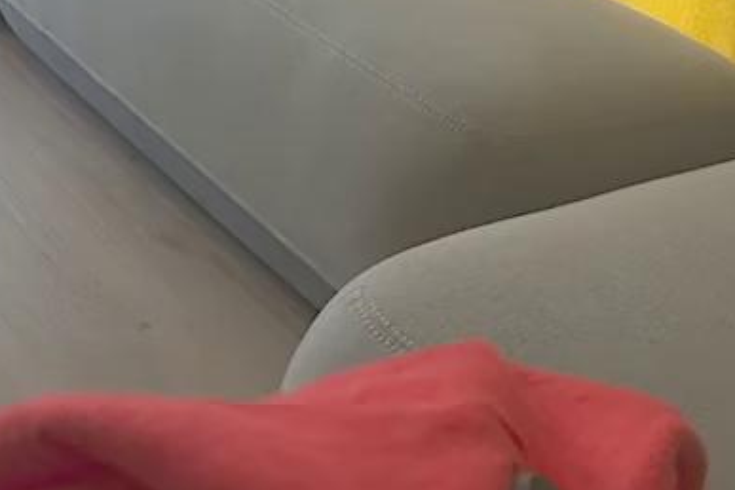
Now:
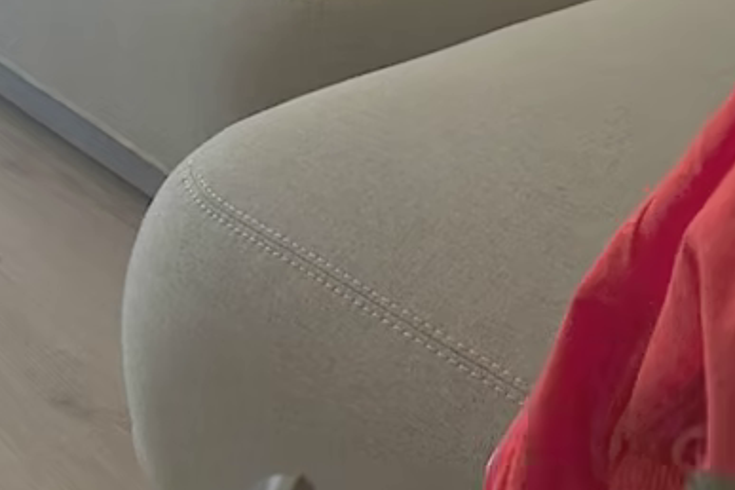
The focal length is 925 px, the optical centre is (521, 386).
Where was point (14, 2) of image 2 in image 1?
[197, 99]
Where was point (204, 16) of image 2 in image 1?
[372, 138]
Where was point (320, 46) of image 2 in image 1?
[474, 178]
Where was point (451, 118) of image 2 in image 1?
[599, 271]
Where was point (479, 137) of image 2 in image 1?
[624, 293]
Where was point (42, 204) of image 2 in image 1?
[191, 279]
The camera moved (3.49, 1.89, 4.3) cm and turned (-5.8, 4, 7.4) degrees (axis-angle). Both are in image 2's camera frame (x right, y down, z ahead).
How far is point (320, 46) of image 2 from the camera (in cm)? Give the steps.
Match in image 1: (474, 178)
Lens distortion: small
With the camera's turn undone = (474, 178) rotated by (5.8, -4, -7.4) degrees = (373, 88)
Parallax in x = 373 - 320 = 53 px
Pixels from centre = 373 - 521 = -148 px
Depth = (focal length * move right - pixels from centre * move ahead) / parallax = (925 * 3.49 - (-148) * 4.3) / 53 = (3228.25 - (-636.4)) / 53 = 3864.65 / 53 = 72.9 cm
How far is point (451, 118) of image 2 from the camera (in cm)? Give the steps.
Match in image 1: (599, 271)
Lens distortion: small
With the camera's turn undone = (599, 271) rotated by (5.8, -4, -7.4) degrees = (513, 170)
Parallax in x = 513 - 451 = 62 px
Pixels from centre = 513 - 521 = -8 px
Depth = (focal length * move right - pixels from centre * move ahead) / parallax = (925 * 3.49 - (-8) * 4.3) / 62 = (3228.25 - (-34.4)) / 62 = 3262.65 / 62 = 52.6 cm
